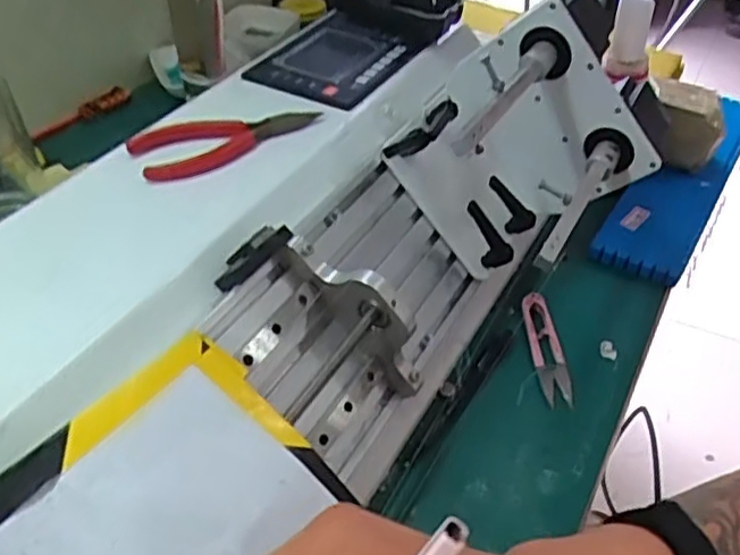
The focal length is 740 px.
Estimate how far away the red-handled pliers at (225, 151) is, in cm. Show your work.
Edges: (129, 154), (322, 115)
True size across the line of sight ~ 12.8 cm
Size in the image = sqrt((322 - 129)**2 + (154 - 115)**2) = 197 px
Depth = focal length * true size / size in the image = 740 * 12.8 / 197 = 48.1 cm
